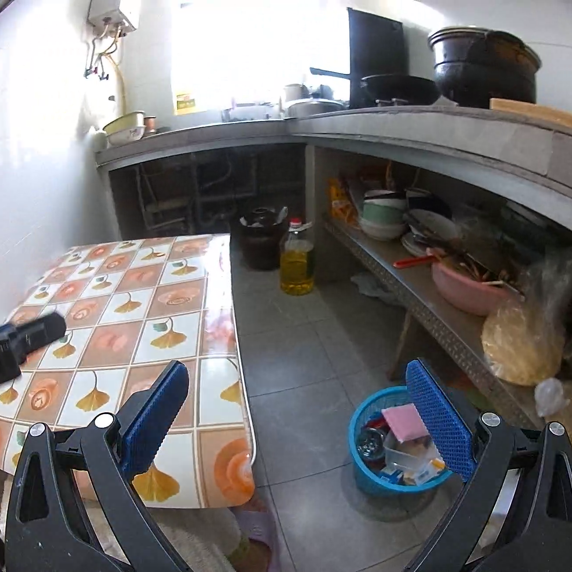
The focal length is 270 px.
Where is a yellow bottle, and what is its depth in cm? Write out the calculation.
Location: (297, 263)
Endpoints: (297, 218), (297, 295)
Size in the image = 295 − 218 = 77 px
Real size ≈ 35.5 cm
Distance from the camera = focal length × real size ÷ size in the image = 270 × 35.5 ÷ 77 = 124.5 cm
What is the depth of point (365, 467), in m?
0.413
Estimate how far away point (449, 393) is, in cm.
8.1
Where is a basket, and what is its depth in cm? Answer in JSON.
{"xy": [368, 481], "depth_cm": 42.8}
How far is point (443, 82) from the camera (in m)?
0.442
